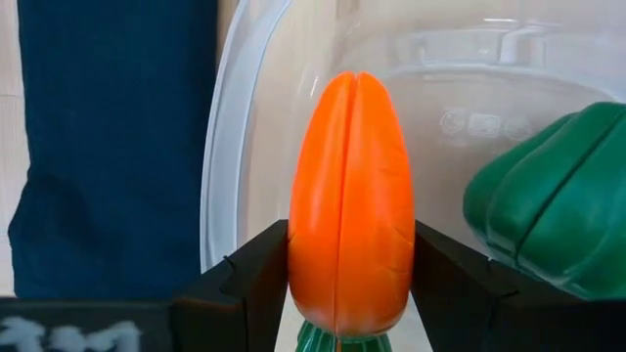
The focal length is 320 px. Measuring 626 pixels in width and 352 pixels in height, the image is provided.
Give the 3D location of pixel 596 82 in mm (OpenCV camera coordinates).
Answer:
(95, -32, 106)

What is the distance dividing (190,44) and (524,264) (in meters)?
0.142

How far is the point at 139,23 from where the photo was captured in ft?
0.446

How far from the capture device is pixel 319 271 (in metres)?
0.082

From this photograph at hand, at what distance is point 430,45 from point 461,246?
0.254 ft

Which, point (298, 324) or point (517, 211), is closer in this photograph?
point (517, 211)

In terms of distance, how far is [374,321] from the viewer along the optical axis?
81mm

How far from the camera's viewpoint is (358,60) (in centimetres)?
12.6

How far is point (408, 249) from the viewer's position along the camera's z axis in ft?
0.269

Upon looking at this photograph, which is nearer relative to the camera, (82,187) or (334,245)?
(334,245)

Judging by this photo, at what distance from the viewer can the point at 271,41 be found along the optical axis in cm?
13.4

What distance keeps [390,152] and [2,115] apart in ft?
0.745

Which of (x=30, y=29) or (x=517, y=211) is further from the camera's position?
(x=30, y=29)

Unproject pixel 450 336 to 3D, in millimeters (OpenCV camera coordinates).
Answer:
(32, 38, 74)

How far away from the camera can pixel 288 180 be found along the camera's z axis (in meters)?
0.141

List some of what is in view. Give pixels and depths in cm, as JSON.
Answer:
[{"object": "carrot", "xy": [349, 199], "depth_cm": 7.9}]

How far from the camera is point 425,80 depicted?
0.120 m

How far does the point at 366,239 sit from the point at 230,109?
0.303 ft
